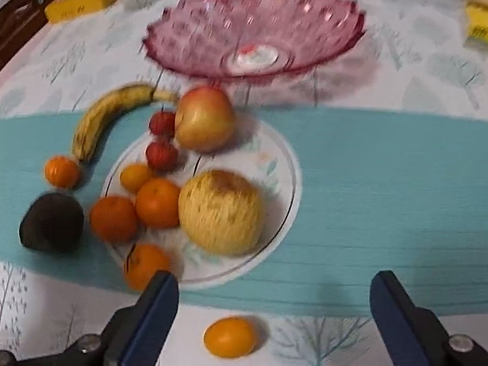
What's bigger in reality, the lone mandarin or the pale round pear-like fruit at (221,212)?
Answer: the pale round pear-like fruit
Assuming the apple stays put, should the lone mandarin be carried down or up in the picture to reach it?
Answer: up
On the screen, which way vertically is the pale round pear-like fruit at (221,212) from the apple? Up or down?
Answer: down
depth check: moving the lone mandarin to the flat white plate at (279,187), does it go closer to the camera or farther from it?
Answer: farther
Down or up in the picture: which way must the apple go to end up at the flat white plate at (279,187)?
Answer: down
